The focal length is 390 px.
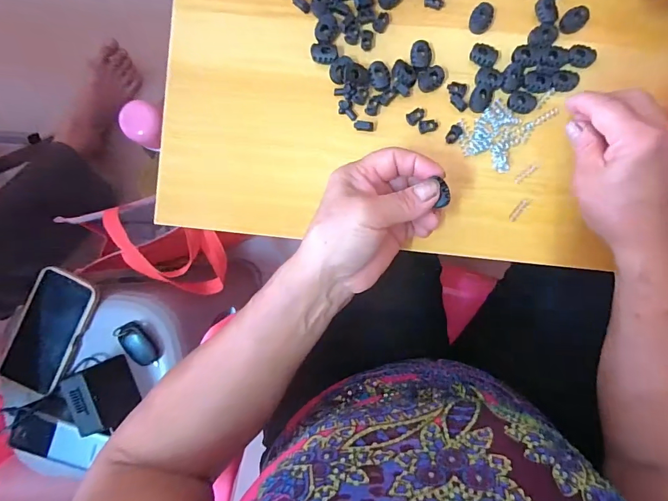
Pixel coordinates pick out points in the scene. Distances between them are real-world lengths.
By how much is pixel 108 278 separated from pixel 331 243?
44.2 cm

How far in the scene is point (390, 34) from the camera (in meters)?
0.32

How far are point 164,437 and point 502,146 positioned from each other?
0.34m

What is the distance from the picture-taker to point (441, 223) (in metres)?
0.32

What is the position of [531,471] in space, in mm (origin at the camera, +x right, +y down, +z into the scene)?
(109, 121, 205)

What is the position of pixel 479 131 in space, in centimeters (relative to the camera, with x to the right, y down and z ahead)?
(12.1, -9.8, 31.1)

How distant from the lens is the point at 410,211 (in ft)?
0.83

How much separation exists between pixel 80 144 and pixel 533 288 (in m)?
0.83

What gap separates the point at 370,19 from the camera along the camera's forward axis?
319 millimetres

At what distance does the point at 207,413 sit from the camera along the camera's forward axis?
0.29 m

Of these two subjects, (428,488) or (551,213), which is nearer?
(428,488)

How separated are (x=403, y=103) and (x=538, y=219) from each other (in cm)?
14.6

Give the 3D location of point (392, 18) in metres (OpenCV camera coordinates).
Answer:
(0.050, -0.192, 0.319)

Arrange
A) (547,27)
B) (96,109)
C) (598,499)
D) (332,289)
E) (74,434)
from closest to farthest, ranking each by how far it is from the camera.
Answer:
(598,499), (332,289), (547,27), (74,434), (96,109)

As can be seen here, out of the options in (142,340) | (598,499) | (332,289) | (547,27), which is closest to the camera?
(598,499)

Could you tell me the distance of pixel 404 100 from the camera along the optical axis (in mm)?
319

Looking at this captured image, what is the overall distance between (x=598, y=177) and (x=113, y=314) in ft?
1.94

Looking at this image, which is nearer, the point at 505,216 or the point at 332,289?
the point at 332,289

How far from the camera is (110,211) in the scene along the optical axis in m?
0.54

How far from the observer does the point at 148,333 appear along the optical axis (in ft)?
1.85

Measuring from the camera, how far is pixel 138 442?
28.5cm

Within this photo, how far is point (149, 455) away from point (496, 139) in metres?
0.35

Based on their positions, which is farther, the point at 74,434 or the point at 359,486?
the point at 74,434
